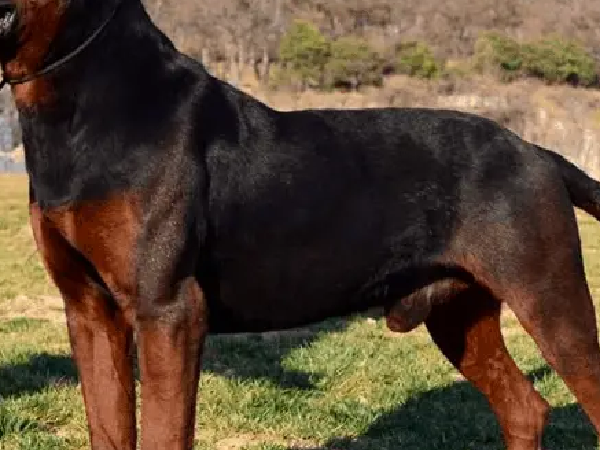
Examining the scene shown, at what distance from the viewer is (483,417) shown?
7.03 meters

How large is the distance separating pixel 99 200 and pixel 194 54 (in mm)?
45051

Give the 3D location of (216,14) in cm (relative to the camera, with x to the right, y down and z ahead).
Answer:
(-329, -826, 5068)

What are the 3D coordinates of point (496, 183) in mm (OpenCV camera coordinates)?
(756, -162, 5011)

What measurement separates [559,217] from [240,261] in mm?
1279

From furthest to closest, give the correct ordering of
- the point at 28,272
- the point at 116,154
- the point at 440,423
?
the point at 28,272 > the point at 440,423 > the point at 116,154

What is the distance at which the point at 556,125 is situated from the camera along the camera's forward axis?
4033 cm

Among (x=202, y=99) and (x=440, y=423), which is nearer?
(x=202, y=99)

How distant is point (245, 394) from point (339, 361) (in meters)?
1.10

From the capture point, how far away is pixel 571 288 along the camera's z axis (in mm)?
5081

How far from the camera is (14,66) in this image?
4.49 meters

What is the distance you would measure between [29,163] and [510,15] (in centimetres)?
5551

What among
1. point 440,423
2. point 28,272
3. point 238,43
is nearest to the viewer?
point 440,423

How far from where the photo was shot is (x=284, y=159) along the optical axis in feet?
15.9

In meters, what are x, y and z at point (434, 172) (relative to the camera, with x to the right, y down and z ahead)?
(0.52, -0.20, 5.00)

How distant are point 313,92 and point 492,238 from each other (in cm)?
4097

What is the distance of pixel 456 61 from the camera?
52.1 meters

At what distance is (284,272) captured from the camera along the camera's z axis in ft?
15.8

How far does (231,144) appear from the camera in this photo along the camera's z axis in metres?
4.73

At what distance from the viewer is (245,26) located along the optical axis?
50677mm

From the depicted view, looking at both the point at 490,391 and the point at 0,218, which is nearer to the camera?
the point at 490,391

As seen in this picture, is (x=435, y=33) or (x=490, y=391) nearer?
(x=490, y=391)

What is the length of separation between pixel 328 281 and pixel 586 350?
1.07m
